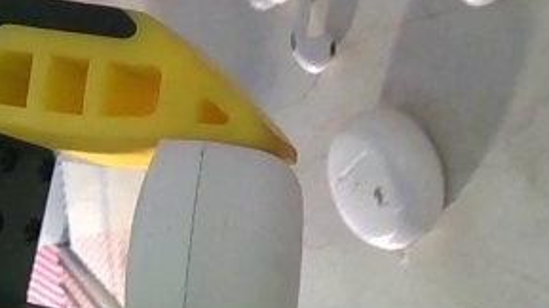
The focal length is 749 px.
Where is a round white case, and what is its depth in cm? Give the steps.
Location: (384, 179)
Endpoints: (350, 119), (420, 237)
Size in the image = sqrt((420 - 350)**2 + (237 - 119)**2) = 137 px
Real size ~ 4.6 cm
Distance from the camera = focal length * real size / size in the image = 749 * 4.6 / 137 = 25.1 cm
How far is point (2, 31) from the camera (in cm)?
14.1
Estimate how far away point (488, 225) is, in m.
0.24
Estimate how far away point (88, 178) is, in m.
0.67
